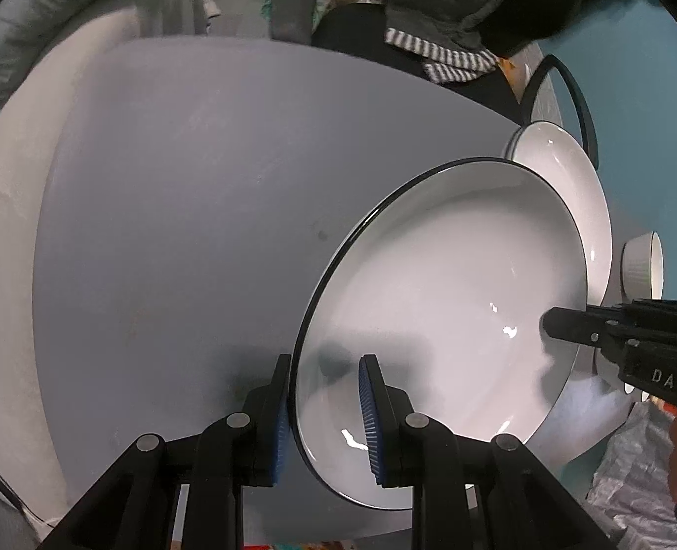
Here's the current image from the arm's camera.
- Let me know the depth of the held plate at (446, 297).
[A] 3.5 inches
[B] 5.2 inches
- [B]
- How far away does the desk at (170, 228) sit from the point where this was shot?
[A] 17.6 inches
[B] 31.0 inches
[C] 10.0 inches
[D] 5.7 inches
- [D]
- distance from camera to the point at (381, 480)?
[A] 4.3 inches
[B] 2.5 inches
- [B]
